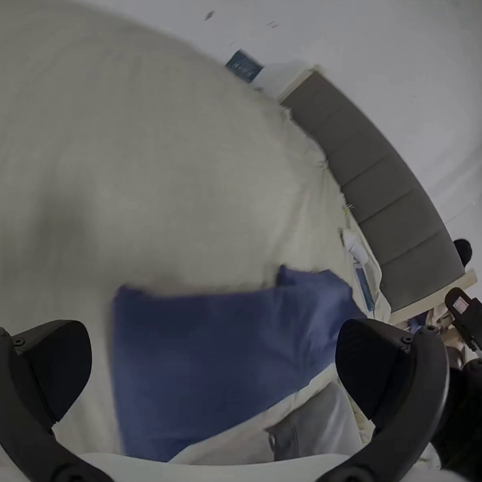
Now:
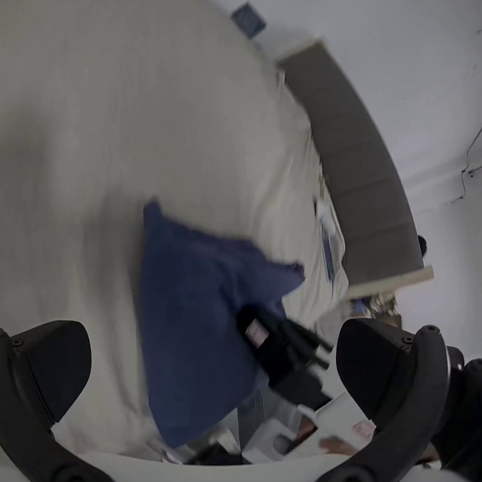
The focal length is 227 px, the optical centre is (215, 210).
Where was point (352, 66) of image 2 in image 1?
[354, 85]
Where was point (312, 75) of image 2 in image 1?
[316, 106]
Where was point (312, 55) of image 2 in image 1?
[312, 85]
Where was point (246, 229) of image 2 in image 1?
[260, 277]
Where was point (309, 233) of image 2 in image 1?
[338, 266]
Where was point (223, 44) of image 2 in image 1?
[220, 98]
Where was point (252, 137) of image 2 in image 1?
[260, 184]
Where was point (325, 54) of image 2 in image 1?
[324, 80]
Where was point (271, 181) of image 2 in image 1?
[286, 223]
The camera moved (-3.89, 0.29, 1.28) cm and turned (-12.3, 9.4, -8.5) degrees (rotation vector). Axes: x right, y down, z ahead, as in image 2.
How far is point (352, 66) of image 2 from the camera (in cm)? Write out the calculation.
In image 1: (354, 85)
Lens distortion: too large to triangulate
Estimated depth: about 110.2 cm
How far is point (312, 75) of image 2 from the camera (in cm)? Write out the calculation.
In image 1: (316, 106)
Lens distortion: too large to triangulate
Estimated depth: about 86.0 cm
